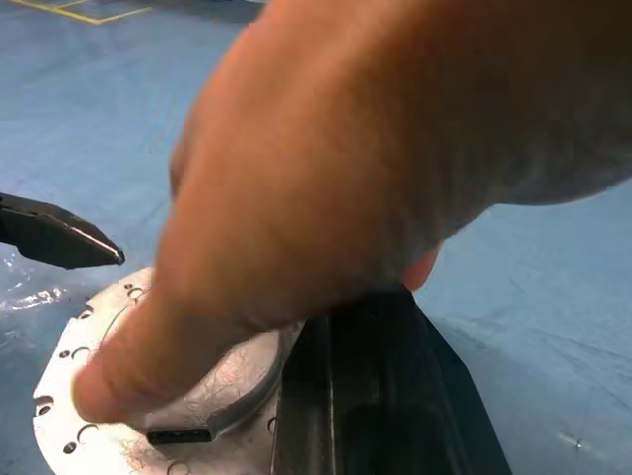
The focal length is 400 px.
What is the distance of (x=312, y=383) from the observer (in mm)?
63

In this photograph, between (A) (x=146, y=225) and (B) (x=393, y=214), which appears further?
(A) (x=146, y=225)

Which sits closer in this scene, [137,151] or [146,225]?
[146,225]

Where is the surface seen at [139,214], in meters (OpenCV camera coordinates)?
(-0.133, -0.017, 0.300)

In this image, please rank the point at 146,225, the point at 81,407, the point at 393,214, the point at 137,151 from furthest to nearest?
the point at 137,151 > the point at 146,225 > the point at 81,407 > the point at 393,214

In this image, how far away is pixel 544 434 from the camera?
176mm

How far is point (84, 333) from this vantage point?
14.5cm

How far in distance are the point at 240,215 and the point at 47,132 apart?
44.4 centimetres

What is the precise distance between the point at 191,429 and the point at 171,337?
0.052 meters

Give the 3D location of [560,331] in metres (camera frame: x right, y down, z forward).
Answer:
(0.131, 0.050, 0.215)

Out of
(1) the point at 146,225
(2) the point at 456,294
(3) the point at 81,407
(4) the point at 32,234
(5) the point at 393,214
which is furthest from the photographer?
(1) the point at 146,225

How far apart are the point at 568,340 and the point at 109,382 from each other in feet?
0.720

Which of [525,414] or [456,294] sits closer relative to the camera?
[525,414]

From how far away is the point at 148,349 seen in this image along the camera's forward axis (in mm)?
72

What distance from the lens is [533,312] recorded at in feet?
0.736

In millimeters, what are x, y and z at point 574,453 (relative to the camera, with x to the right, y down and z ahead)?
(110, 91, 170)

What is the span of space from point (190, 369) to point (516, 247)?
247 millimetres

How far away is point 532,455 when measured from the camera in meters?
0.170

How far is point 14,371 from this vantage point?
20.9cm

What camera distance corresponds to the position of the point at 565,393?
0.189 meters

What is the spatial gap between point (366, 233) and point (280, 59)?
29 millimetres

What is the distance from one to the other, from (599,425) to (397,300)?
0.169m

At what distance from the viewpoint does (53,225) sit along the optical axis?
0.176 metres
